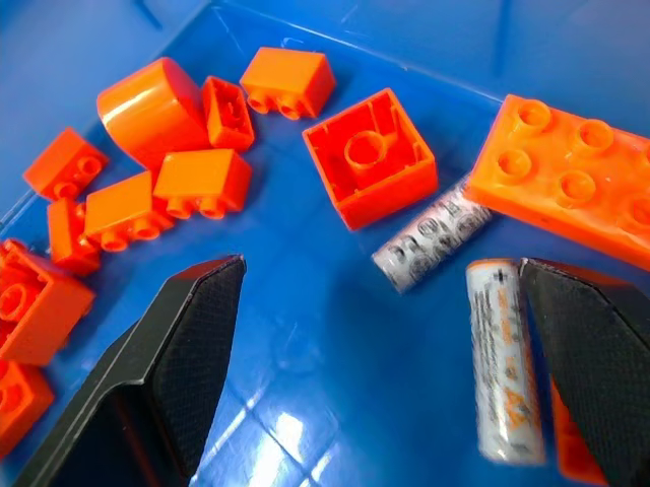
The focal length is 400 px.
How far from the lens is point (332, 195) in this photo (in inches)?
4.67

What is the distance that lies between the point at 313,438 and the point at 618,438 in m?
0.07

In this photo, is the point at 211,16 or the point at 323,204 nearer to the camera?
the point at 323,204

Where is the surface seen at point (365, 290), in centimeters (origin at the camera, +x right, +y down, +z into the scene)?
(1.3, 1.4, 12.1)

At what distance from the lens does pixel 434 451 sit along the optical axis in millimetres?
101

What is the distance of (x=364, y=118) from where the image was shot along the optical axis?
128mm

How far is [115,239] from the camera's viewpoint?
0.491 feet

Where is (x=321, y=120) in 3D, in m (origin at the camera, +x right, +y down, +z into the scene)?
(0.000, -0.046, 0.151)

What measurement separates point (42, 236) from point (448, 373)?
0.583 feet

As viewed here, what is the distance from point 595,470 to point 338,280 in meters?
0.08

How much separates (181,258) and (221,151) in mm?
42

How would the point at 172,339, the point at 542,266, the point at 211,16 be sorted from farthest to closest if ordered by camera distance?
the point at 211,16 → the point at 542,266 → the point at 172,339

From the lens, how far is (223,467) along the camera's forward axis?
11.5 centimetres

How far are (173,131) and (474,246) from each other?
114 millimetres

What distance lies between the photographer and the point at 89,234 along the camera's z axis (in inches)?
5.87

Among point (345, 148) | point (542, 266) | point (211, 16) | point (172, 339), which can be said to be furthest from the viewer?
point (211, 16)

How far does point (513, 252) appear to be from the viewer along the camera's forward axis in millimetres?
112

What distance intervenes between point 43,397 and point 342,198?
0.409ft

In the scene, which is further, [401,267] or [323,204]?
[323,204]

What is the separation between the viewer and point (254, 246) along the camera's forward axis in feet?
0.46

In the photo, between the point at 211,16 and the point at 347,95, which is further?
the point at 211,16

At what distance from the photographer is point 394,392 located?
4.27 inches

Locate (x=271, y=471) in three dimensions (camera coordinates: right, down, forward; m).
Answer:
(-0.014, 0.063, 0.111)
